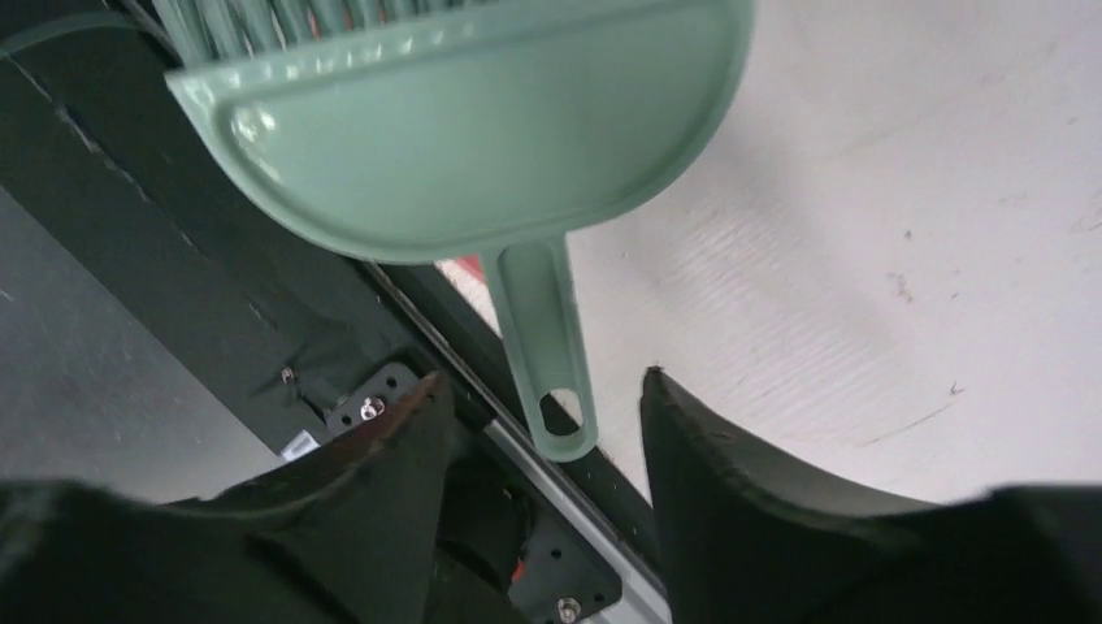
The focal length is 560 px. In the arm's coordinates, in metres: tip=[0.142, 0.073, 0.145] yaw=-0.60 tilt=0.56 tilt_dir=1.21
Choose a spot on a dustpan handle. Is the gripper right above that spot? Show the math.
Dustpan handle: pixel (525, 269)
Spot straight below the gripper: (551, 370)
Offset right in the picture ≈ -0.006 m
Offset up in the picture ≈ 0.030 m
Picture right, in the arm's axes = (cos(yaw), sin(yaw)) = (cos(-0.60), sin(-0.60)) = (0.825, -0.565)
Picture up, in the arm's axes = (-sin(yaw), cos(yaw)) = (0.565, 0.825)
Move = offset right × picture right + offset up × picture up = -0.006 × (0.825, -0.565) + 0.030 × (0.565, 0.825) = (0.012, 0.028) m
Goal = tip + move = (0.142, 0.073) + (0.012, 0.028) = (0.154, 0.101) m
Distance to move = √(0.012² + 0.028²) = 0.030 m
Lined up (within 0.02 m)? 0.030 ≥ 0.02, so no
